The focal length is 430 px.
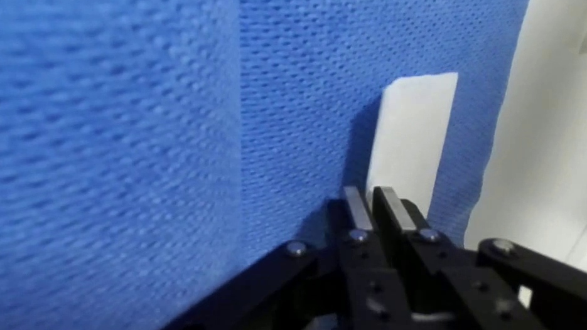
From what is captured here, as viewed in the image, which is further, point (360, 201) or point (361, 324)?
point (360, 201)

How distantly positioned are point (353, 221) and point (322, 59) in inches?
2.20

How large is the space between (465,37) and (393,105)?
6.5 cm

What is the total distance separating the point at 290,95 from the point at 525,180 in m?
0.29

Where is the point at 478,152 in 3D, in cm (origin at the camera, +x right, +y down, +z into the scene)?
(11.4, -0.8, 26.8)

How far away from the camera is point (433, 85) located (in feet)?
0.63

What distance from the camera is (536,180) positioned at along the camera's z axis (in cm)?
37.6

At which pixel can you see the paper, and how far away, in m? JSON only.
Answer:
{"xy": [413, 133], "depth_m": 0.195}

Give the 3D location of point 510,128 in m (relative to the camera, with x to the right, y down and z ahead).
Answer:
(0.145, -0.024, 0.291)

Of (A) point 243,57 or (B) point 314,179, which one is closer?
(A) point 243,57

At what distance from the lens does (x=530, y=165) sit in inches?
13.80

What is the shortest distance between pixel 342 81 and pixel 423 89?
48mm

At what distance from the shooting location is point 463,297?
92mm

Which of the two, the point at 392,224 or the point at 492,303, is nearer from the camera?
the point at 492,303

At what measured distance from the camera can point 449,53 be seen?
8.02 inches

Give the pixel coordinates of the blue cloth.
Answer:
(78, 159)

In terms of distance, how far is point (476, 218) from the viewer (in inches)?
12.29

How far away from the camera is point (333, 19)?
0.14 meters

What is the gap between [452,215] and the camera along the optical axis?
278mm
